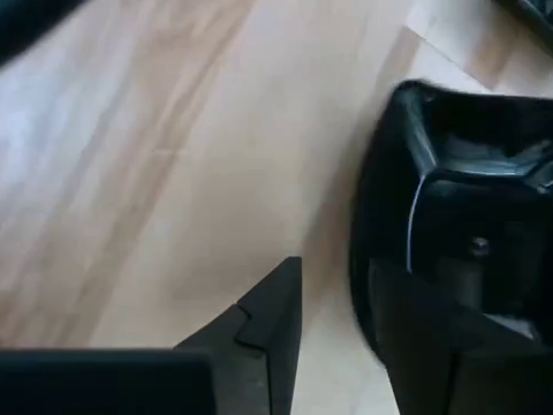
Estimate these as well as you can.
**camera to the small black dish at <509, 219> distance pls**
11.7 centimeters

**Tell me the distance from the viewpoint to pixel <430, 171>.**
11.4 centimeters

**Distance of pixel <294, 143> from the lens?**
11.2 centimeters

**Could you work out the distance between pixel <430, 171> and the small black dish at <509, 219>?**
3.3 centimeters

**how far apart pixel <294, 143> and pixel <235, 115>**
1.9 centimeters

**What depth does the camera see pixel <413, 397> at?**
7.4 centimeters

